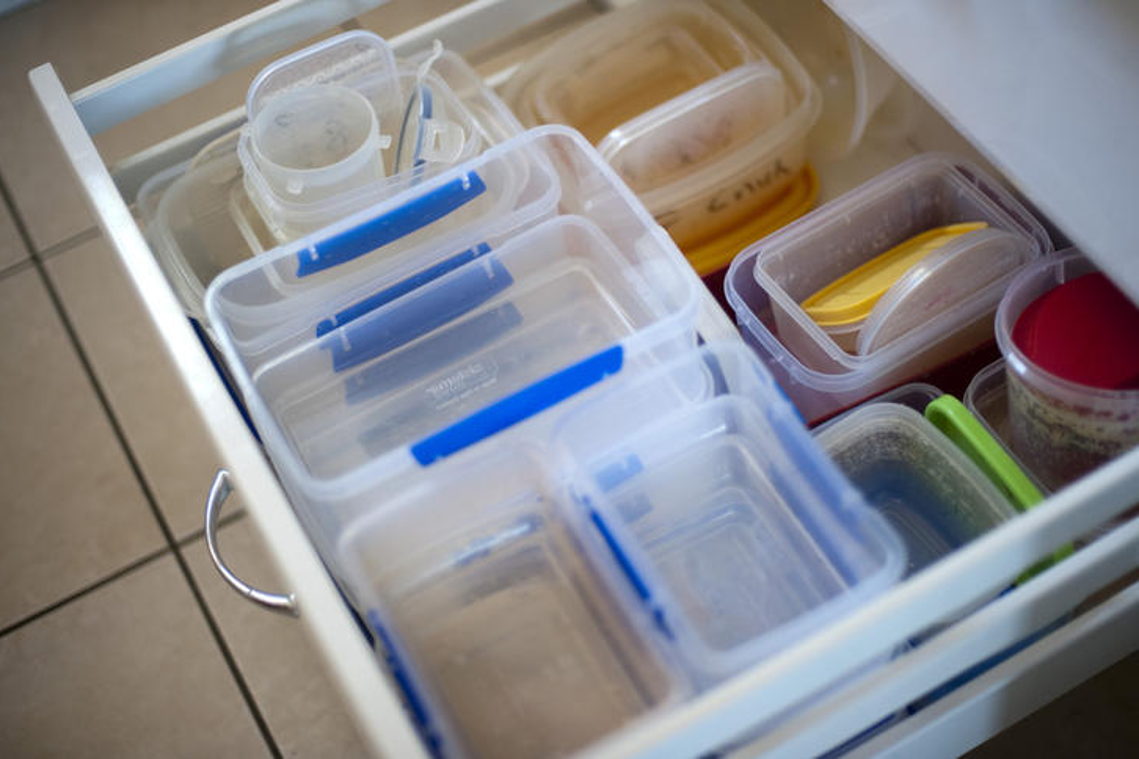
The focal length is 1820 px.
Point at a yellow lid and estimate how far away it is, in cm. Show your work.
Position in the image: (877, 276)
Endpoints: (811, 319), (982, 221)
Span in the image = √((982 - 811)² + (319 - 221)²) = 197 px
Actual span ≈ 10.7 cm
Depth = focal length · actual span / span in the image = 1820 · 10.7 / 197 = 98.9 cm
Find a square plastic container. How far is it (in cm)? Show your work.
Position in the image: (446, 322)
Endpoints: (248, 406), (662, 232)
Span in the image = √((662 - 248)² + (406 - 232)²) = 449 px
Actual span ≈ 22.7 cm
Depth = focal length · actual span / span in the image = 1820 · 22.7 / 449 = 92.0 cm
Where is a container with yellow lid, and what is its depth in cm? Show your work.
Position in the image: (882, 279)
Endpoints: (760, 348), (1020, 204)
Span in the image = √((1020 - 760)² + (348 - 204)²) = 297 px
Actual span ≈ 16.0 cm
Depth = focal length · actual span / span in the image = 1820 · 16.0 / 297 = 98.0 cm
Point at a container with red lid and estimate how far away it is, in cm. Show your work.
Position in the image: (1084, 369)
Endpoints: (1037, 262), (1122, 450)
Span in the image = √((1122 - 1037)² + (450 - 262)²) = 206 px
Actual span ≈ 10.0 cm
Depth = focal length · actual span / span in the image = 1820 · 10.0 / 206 = 88.3 cm
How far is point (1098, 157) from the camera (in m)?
0.808
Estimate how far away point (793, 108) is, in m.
1.083
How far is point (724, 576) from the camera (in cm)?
85.8
